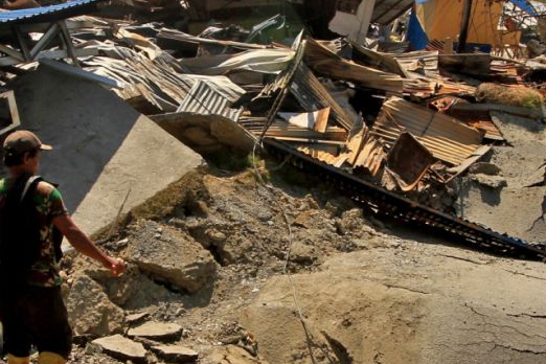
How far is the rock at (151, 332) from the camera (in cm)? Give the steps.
Edge pixels: (127, 329), (183, 333)
Actual span ≈ 39.5 cm
Apparent span = √((183 − 127)² + (333 − 329)²) = 56 px
Focal length ≈ 810 px
Depth = focal length × actual span / apparent span = 810 × 39.5 / 56 = 571.3 cm
